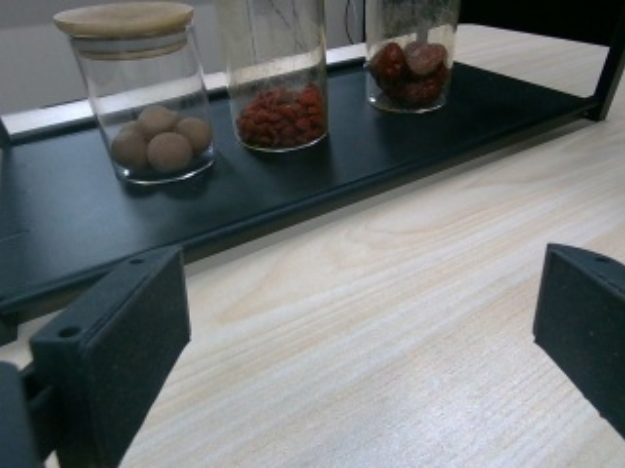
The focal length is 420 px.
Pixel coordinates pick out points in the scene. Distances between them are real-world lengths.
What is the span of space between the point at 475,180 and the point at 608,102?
143 mm

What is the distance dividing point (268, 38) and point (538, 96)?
22.4 centimetres

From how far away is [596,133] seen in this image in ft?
0.954

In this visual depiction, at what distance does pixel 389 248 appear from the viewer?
203mm

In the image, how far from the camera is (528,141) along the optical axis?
0.289 metres

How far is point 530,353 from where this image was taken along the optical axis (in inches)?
5.90

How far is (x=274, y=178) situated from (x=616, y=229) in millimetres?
181

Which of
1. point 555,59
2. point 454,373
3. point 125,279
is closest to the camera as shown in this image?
point 125,279

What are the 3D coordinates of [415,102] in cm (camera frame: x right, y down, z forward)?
(7.6, -9.7, 31.0)

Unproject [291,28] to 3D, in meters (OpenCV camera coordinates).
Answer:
(-0.011, -0.116, 0.237)

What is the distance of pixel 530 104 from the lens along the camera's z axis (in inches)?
12.56

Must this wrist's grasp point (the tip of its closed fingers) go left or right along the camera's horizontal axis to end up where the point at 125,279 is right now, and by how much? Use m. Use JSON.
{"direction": "left", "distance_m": 0.049}

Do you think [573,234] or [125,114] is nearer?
[573,234]

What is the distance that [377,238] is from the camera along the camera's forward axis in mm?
210

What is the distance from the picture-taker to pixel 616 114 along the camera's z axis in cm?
31.5

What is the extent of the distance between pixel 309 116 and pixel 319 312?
0.145 meters

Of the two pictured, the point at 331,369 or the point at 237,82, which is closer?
the point at 331,369

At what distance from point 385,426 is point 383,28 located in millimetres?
257

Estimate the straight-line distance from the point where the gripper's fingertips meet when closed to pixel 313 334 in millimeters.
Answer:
64

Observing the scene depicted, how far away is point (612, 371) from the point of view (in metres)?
0.072

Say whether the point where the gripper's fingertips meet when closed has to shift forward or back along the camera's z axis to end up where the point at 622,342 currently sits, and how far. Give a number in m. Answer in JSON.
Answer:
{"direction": "back", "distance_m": 0.043}

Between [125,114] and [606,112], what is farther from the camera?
[606,112]

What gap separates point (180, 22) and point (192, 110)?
45mm

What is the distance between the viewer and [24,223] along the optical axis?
0.225 meters

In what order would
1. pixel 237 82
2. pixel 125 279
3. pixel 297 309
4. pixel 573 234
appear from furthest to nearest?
pixel 237 82
pixel 573 234
pixel 297 309
pixel 125 279

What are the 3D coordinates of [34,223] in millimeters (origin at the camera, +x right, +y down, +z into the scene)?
(-145, -6, 224)

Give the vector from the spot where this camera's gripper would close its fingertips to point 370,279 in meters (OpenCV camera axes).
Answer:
(0.011, 0.014, 0.075)
